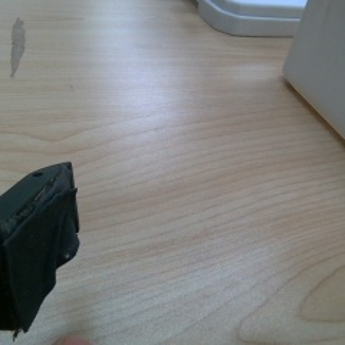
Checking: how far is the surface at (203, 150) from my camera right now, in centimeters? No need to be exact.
~19 centimeters
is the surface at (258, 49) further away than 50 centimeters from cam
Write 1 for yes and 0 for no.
0
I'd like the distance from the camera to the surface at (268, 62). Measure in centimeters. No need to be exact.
~29 centimeters
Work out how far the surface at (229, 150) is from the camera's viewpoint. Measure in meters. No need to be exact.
~0.19 meters
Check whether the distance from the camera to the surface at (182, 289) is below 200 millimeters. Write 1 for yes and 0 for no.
1
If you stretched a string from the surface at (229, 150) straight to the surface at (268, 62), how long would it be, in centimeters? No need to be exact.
~14 centimeters
